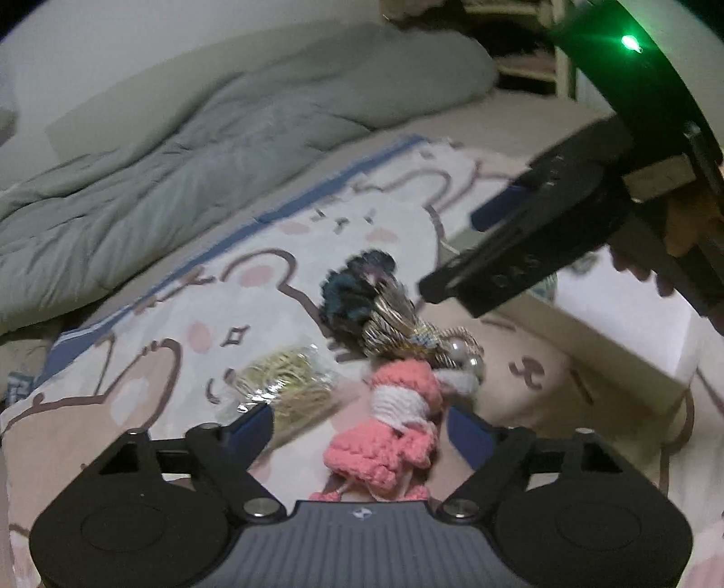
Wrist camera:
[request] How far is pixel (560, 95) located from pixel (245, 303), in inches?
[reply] They're about 47.7 inches apart.
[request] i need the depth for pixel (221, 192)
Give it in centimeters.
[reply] Somewhere near 58.4 centimeters.
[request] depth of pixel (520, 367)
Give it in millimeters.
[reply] It's about 270 millimeters away.
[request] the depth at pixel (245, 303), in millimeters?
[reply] Maybe 382 millimeters.
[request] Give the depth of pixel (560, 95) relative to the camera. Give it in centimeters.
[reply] 80.3 centimeters from the camera.
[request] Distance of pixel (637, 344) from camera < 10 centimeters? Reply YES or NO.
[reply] NO
